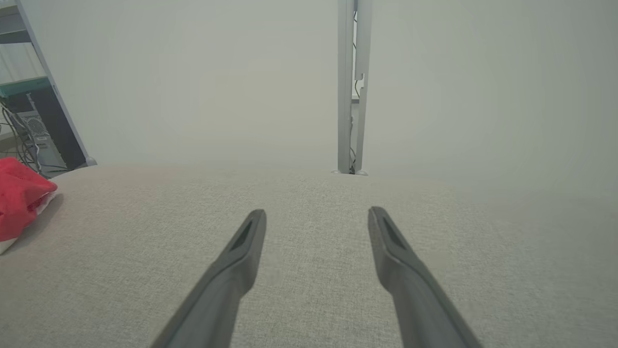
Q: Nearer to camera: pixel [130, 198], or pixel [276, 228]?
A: pixel [276, 228]
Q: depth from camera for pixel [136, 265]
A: ~255 millimetres
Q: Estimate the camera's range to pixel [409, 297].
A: ~66 millimetres
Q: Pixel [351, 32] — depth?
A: ~609 millimetres
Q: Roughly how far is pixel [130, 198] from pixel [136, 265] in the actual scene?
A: ~170 millimetres
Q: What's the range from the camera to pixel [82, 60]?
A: ~800 millimetres
